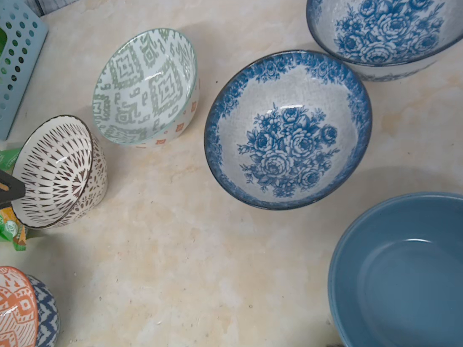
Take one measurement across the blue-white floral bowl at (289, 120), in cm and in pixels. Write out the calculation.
Real size ≈ 12.3 cm
Edge pixels: (224, 188), (351, 71)
Apparent size = √((351 − 224)² + (188 − 71)²) = 173 px
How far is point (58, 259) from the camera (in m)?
0.328
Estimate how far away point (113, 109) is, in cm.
33.7
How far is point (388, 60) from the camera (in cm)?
24.4
